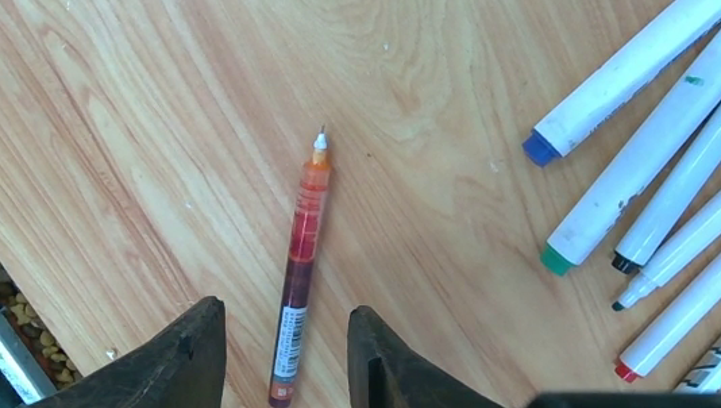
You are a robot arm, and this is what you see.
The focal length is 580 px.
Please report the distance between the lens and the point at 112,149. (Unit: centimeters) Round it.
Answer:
Maybe 20 centimeters.
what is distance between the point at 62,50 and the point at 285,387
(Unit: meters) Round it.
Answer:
It's about 0.14 meters.
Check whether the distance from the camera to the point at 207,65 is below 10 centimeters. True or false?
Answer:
false
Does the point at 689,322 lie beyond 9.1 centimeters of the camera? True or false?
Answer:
true
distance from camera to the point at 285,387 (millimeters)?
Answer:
It's roughly 216 millimeters from the lens.
